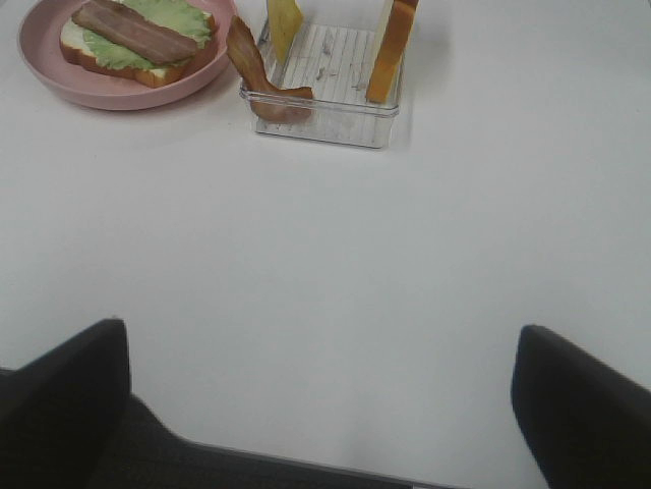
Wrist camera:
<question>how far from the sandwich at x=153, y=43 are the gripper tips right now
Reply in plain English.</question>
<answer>From the end effector fingertips to the sandwich at x=153, y=43 it is 17.2in.</answer>
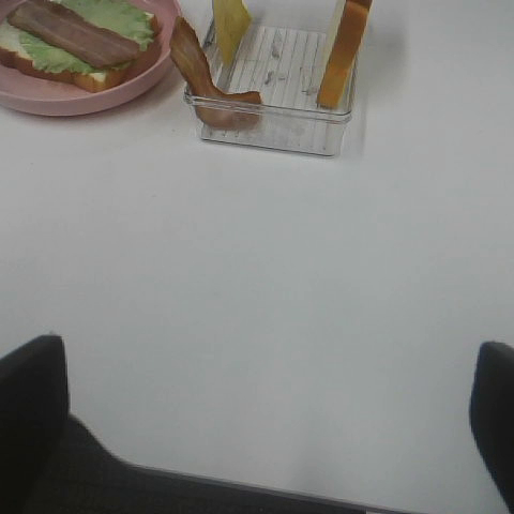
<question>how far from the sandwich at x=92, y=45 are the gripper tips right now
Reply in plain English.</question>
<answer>From the end effector fingertips to the sandwich at x=92, y=45 it is 17.2in.</answer>
